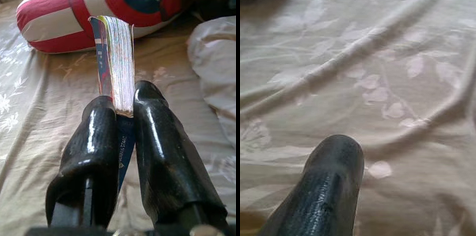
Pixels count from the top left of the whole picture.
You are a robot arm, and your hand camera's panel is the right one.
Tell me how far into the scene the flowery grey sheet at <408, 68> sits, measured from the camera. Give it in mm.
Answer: 386
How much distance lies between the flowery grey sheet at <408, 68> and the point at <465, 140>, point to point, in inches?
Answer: 4.4
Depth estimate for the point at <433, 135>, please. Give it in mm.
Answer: 340
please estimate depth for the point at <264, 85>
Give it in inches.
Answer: 14.7
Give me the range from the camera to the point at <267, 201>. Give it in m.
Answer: 0.317
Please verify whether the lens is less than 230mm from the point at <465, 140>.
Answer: Nope
